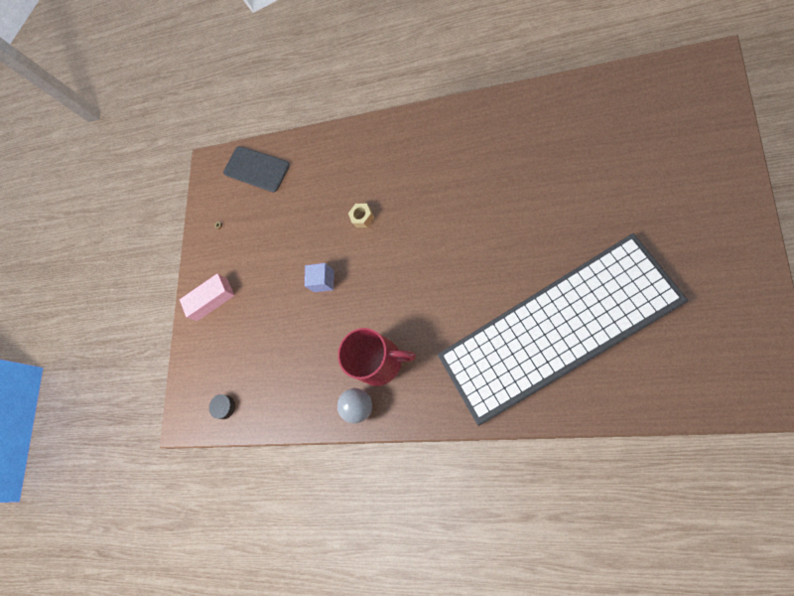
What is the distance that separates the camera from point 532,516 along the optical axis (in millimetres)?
1685

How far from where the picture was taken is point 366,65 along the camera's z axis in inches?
92.69

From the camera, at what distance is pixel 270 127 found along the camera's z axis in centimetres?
242.5

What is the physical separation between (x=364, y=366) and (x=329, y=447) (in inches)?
41.82

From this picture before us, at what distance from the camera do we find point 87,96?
9.393 feet

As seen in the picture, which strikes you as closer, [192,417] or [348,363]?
[348,363]

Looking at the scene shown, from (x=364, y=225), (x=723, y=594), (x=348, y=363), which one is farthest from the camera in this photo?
(x=723, y=594)

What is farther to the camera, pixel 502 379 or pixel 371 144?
pixel 371 144

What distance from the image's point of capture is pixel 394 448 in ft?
6.141

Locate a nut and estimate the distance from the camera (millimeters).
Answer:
(359, 210), 1055 millimeters

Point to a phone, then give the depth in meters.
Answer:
(256, 169), 1.163 meters

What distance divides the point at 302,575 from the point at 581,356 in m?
1.408

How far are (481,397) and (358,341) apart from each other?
8.77 inches

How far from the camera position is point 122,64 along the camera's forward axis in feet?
9.345

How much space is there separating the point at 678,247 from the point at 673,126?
0.681 feet

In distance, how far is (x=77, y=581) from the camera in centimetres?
210.9

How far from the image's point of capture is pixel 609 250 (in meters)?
0.885

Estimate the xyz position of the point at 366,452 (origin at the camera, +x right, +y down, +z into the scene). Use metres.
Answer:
(-0.100, 0.510, 1.898)

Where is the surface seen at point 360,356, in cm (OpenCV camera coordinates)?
(-6.2, 9.9, 98.0)
